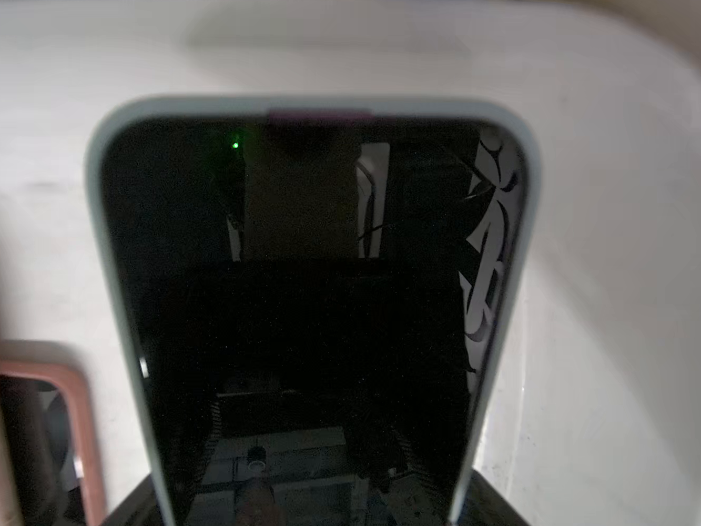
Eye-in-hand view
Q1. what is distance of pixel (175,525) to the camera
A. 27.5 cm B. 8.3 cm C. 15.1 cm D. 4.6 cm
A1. B

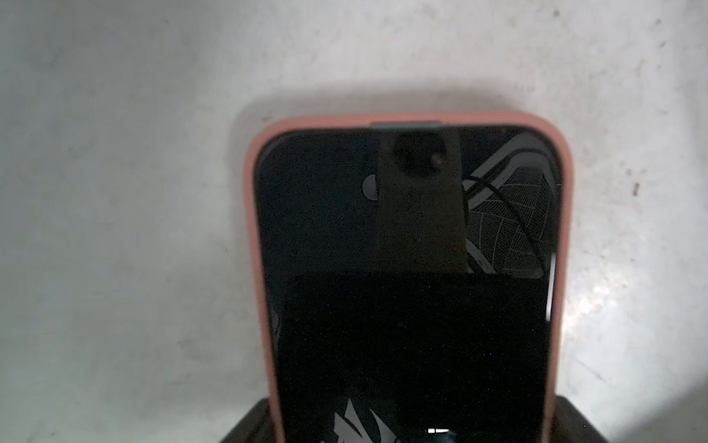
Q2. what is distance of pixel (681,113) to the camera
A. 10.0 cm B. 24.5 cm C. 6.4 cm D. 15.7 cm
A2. C

